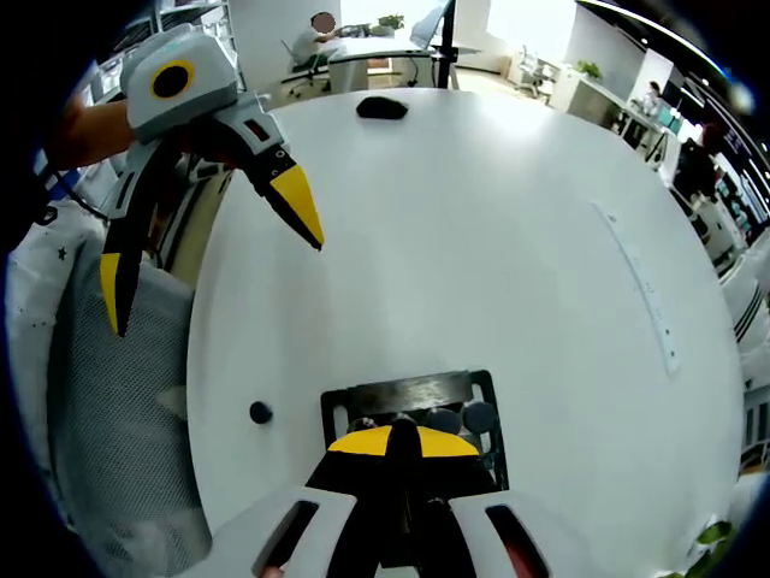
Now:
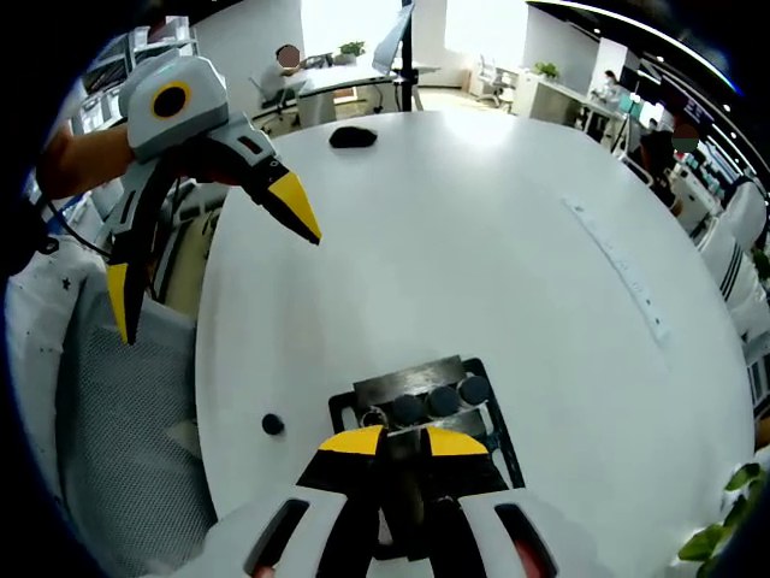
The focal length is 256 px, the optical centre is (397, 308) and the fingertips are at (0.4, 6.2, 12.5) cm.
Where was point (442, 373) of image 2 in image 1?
[446, 389]
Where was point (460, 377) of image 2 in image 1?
[465, 396]
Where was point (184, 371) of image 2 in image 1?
[179, 340]
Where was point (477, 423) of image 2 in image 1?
[474, 440]
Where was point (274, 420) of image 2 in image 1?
[262, 409]
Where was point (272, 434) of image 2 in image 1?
[259, 422]
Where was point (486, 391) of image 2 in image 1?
[491, 422]
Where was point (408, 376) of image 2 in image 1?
[410, 387]
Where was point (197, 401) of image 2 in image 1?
[188, 380]
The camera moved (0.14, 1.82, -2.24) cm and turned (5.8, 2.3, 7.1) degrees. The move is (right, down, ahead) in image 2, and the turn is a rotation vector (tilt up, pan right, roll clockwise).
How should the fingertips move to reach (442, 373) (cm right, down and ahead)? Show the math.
Same point in image 1: (446, 389)
Lens distortion: small
Without the rotation = (446, 389) rotated by (-5.8, -2.3, -7.1) degrees = (449, 411)
Parallax in y = 411 - 373 = 38 px
Pixels from centre = 411 - 308 = 103 px
Depth = (focal length · move down - pixels from centre · move ahead) / parallax = (256 · 1.82 - 103 · (-2.24)) / 38 = (465.92 - (-230.72)) / 38 = 696.64 / 38 = 18.3 cm
Right of the camera ≈ 3.3 cm
Down from the camera ≈ 4.9 cm
From the fingertips = (right, down, depth) - fingertips = (3.3, 4.9, 18.3) - (0.4, 6.2, 12.5) = (2.9, -1.3, 5.8) cm
Between the fingers? no
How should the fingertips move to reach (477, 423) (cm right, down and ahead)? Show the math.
Same point in image 1: (474, 440)
Lens distortion: too large to triangulate
Depth ≈ 15.5 cm
Right of the camera ≈ 5.4 cm
Down from the camera ≈ 7.8 cm
From the fingertips = (right, down, depth) - fingertips = (5.4, 7.8, 15.5) - (0.4, 6.2, 12.5) = (5.0, 1.6, 3.0) cm
Between the fingers? no
